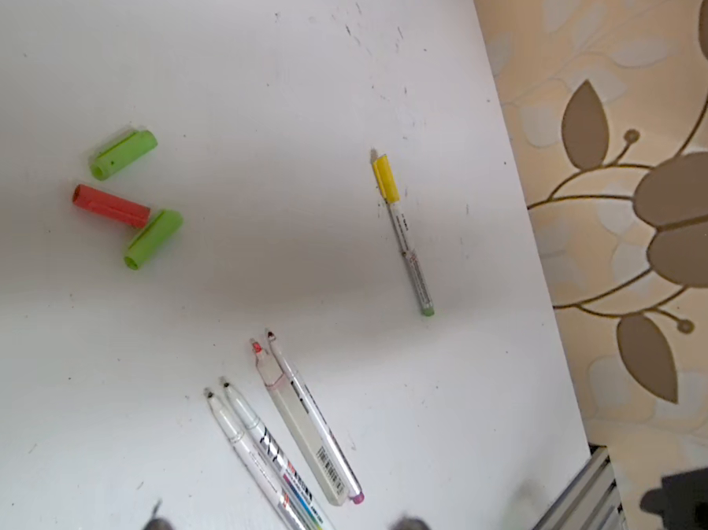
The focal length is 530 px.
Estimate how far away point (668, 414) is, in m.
0.64
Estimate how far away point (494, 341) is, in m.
0.54
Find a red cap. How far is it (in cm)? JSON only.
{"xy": [92, 200], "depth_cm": 27.4}
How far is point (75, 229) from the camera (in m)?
0.27
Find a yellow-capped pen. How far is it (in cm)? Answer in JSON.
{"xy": [380, 158], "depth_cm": 46.0}
